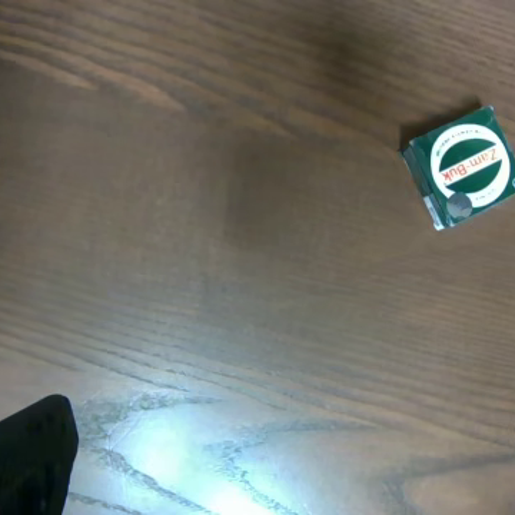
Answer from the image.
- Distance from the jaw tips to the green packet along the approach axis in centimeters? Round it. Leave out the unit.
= 23
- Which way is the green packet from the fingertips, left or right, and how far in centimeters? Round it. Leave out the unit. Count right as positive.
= +11
